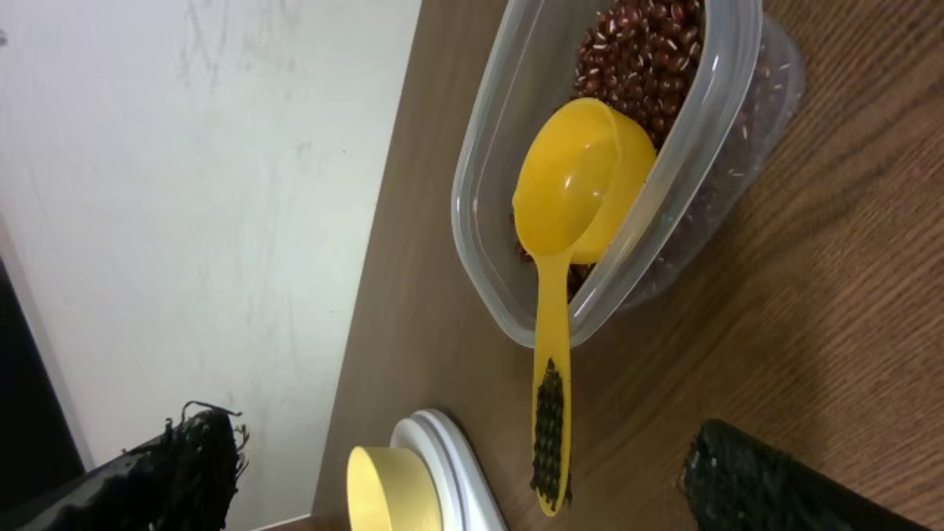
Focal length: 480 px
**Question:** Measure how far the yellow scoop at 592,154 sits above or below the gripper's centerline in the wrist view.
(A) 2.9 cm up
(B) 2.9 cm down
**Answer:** A

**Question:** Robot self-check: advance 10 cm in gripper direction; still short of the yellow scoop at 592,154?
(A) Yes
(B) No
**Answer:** A

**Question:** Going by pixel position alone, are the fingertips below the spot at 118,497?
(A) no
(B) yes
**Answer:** A

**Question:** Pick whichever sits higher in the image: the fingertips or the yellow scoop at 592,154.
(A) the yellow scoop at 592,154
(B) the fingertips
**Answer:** A

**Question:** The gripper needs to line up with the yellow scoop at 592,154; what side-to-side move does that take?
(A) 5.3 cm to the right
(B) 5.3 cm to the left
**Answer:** A

